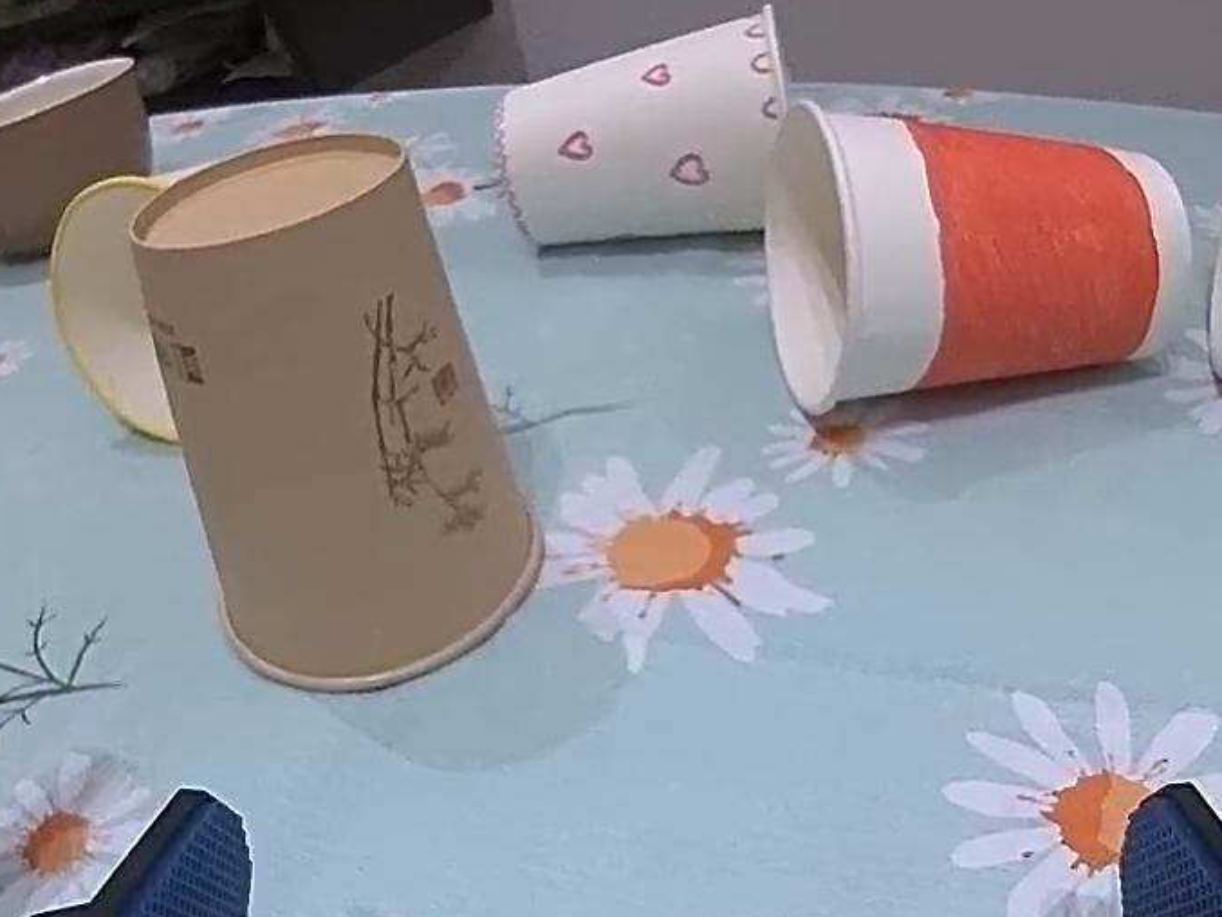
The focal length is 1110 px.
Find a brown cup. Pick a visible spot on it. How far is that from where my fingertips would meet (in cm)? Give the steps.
Where the fingertips would meet: pixel (677, 800), depth ≈ 12.9 cm
Brown cup: pixel (367, 524), depth ≈ 18.7 cm
Forward = object depth - fingertip depth = 18.7 - 12.9 = 5.8 cm
Right of the fingertips ≈ -5.3 cm
Down from the fingertips ≈ -3.1 cm
Total distance = √(forward² + right² + down²) = √(5.8² + (-5.3)² + (-3.1)²) = 8.4 cm
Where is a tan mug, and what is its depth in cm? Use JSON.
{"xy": [26, 150], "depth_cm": 39.6}
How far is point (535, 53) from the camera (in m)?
1.095
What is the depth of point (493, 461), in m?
0.206
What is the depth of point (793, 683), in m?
0.192
